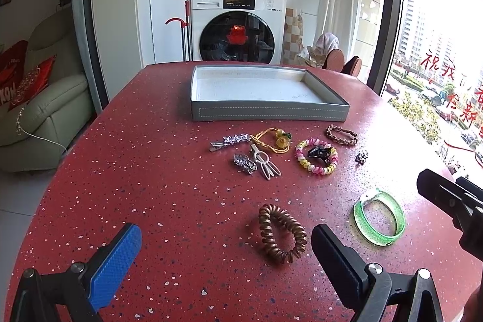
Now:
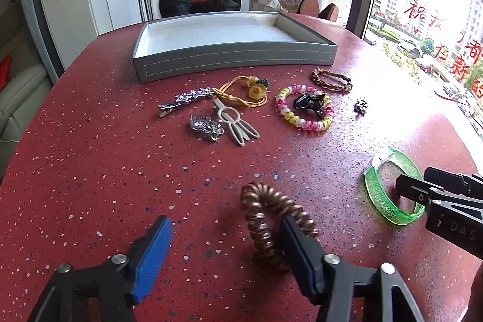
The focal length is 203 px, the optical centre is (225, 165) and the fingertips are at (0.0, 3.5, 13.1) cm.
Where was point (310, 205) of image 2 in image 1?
[311, 223]
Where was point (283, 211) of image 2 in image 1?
[285, 224]
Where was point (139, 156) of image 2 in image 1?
[195, 177]
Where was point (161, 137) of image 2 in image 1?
[211, 166]
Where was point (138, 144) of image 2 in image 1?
[193, 168]
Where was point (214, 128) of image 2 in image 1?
[250, 165]
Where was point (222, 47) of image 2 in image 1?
[260, 103]
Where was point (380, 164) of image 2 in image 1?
[366, 200]
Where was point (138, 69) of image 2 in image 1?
[193, 110]
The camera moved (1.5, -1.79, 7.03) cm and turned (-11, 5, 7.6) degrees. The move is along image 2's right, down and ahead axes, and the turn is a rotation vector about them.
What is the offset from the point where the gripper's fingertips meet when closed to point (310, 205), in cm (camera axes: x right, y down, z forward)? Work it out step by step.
In image 1: (311, 223)
Lens distortion: large, but it has little effect on this depth
Corrected for the turn = (311, 223) rotated by (11, -5, -7.6) degrees = (293, 172)
Shift in y = 172 − 205 = -33 px
Pixels from centre = 172 − 165 = 7 px
Depth = (focal length × move down − pixels from centre × move ahead) / shift = (203 × (-1.79) − 7 × 7.03) / (-33) = (-363.37 − 49.21) / (-33) = -412.58 / (-33) = 12.5 cm
Right of the camera ≈ 5.7 cm
Down from the camera ≈ 2.6 cm
From the fingertips = (right, down, depth) − fingertips = (5.7, 2.6, 12.5) − (0.0, 3.5, 13.1) = (5.7, -0.9, -0.6) cm
Between the fingers? no
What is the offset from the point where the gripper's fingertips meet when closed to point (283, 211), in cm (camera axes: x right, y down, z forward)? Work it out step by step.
In image 1: (285, 224)
Lens distortion: small
Corrected for the turn = (285, 224) rotated by (11, -5, -7.6) degrees = (269, 176)
Shift in y = 176 − 211 = -35 px
Pixels from centre = 176 − 165 = 11 px
Depth = (focal length × move down − pixels from centre × move ahead) / shift = (203 × (-1.79) − 11 × 7.03) / (-35) = (-363.37 − 77.33) / (-35) = -440.7 / (-35) = 12.6 cm
Right of the camera ≈ 3.8 cm
Down from the camera ≈ 3.0 cm
From the fingertips = (right, down, depth) − fingertips = (3.8, 3.0, 12.6) − (0.0, 3.5, 13.1) = (3.8, -0.5, -0.5) cm
Between the fingers? maybe
